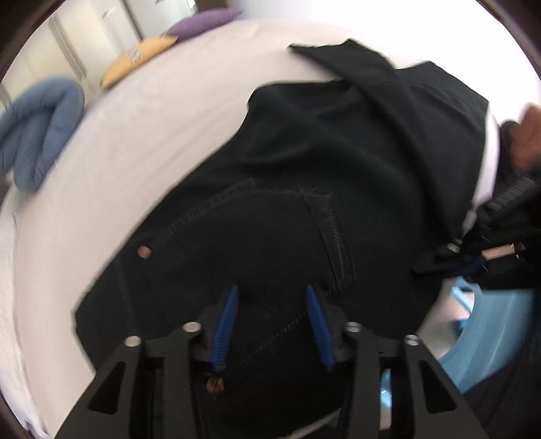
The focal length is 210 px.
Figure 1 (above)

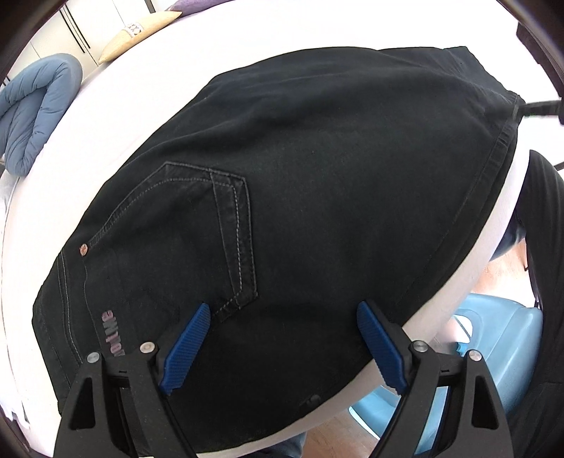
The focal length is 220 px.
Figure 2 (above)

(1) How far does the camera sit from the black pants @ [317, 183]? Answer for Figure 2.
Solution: Approximately 129 mm.
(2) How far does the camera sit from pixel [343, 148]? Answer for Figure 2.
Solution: Approximately 135 mm.
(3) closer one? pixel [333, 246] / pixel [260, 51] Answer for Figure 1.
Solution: Pixel [333, 246].
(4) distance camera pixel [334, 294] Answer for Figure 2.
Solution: Approximately 115 mm.
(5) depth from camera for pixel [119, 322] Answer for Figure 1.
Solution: Approximately 149 mm.
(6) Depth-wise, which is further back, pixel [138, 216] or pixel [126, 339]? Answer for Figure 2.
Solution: Pixel [138, 216].
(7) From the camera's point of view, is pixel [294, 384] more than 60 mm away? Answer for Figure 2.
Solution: Yep.
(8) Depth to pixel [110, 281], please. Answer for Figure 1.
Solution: Approximately 170 mm.
